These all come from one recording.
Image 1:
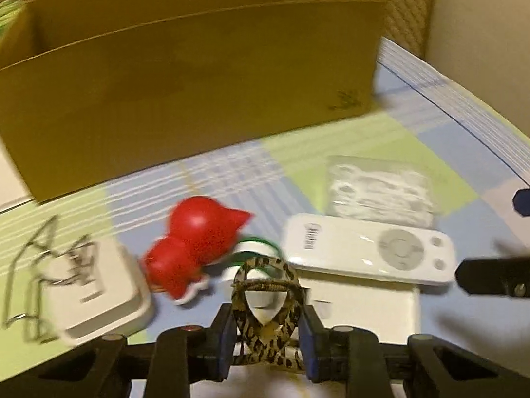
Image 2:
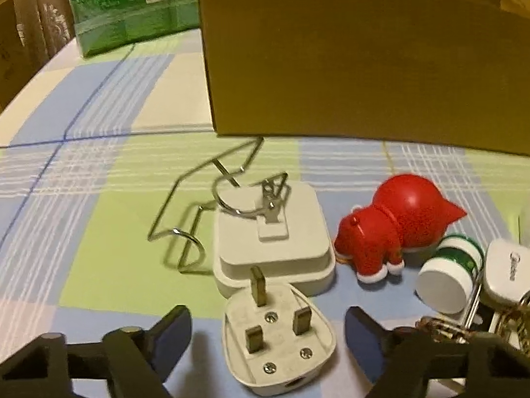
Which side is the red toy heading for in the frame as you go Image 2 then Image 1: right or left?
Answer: Left
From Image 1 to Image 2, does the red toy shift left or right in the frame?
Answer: Right
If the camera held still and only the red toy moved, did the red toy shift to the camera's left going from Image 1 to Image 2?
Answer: No
